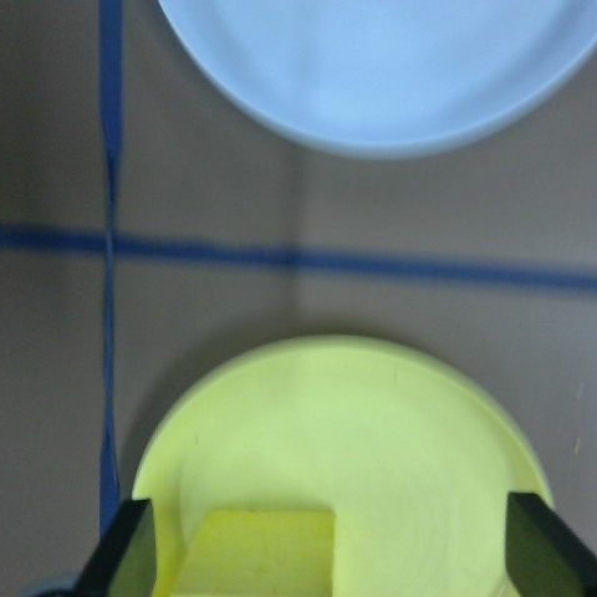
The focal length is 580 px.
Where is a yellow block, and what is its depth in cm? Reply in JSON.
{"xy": [246, 552], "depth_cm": 26.3}
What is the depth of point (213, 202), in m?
0.261
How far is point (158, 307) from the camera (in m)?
0.274
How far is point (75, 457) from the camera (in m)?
0.295
